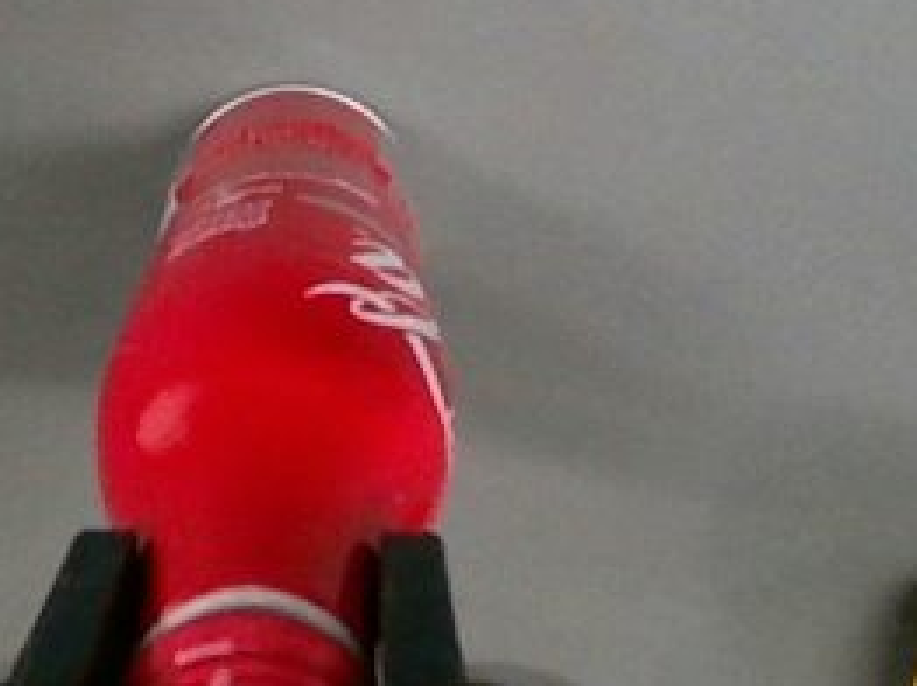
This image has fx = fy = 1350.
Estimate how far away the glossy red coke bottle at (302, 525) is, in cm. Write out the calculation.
Real size ~ 3.9 cm
Edges: (113, 525), (435, 525)
Apparent size = 435 - 113 = 322 px
Depth = focal length * real size / apparent size = 1350 * 3.9 / 322 = 16.4 cm
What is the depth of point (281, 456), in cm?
15.4
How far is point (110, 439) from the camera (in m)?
0.18
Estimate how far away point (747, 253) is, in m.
0.30
